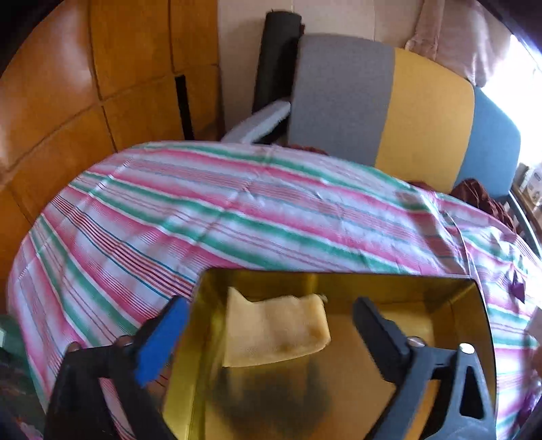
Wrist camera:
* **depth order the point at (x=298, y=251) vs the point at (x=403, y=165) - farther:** The point at (x=403, y=165)
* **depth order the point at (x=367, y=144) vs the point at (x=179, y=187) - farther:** The point at (x=367, y=144)
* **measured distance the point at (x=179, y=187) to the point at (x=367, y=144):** 690 millimeters
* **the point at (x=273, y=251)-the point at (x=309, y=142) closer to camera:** The point at (x=273, y=251)
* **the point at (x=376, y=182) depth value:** 303 millimeters
